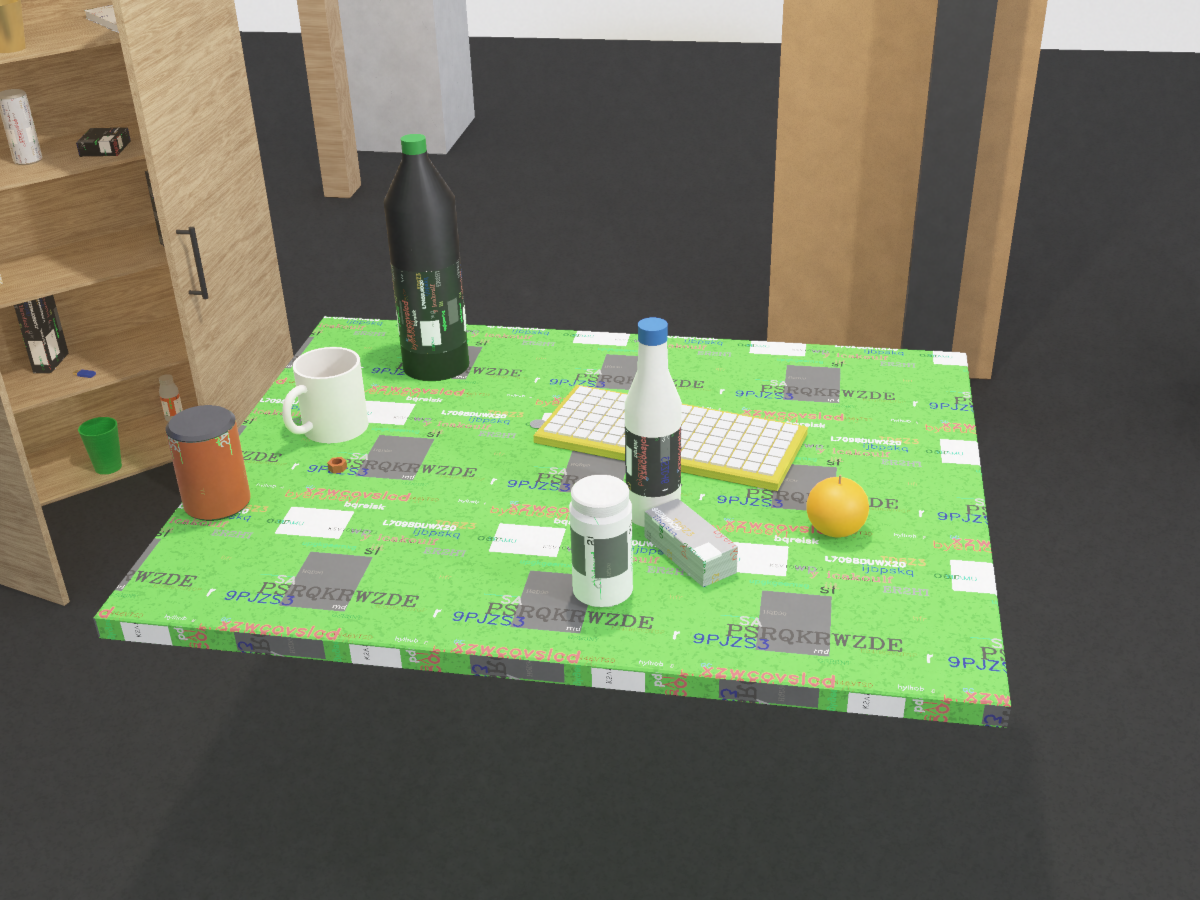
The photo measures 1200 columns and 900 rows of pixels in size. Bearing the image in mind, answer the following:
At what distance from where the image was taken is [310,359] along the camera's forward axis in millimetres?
1621

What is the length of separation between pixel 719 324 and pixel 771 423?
6.045 feet

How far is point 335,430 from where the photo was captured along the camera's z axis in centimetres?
159.8

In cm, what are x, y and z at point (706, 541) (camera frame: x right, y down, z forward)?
(10.9, 9.3, 136.0)

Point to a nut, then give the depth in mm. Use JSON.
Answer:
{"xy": [337, 465], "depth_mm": 1545}

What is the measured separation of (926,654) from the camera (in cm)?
125.8

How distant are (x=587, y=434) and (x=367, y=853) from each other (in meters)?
0.804

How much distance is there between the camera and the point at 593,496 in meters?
1.273

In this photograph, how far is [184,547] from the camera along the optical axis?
1.433 metres

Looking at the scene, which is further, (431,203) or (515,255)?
(515,255)

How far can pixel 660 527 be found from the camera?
1.390 metres

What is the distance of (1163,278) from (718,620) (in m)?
2.732

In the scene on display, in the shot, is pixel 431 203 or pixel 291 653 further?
pixel 431 203

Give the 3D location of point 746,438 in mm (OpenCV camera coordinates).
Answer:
(172, -13, 1561)

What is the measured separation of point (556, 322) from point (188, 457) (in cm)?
206.6

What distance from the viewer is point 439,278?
1659 mm

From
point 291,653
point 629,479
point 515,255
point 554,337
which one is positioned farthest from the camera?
point 515,255

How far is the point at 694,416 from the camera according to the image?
1.606 metres

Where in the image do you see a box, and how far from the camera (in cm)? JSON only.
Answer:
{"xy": [691, 542], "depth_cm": 135.9}
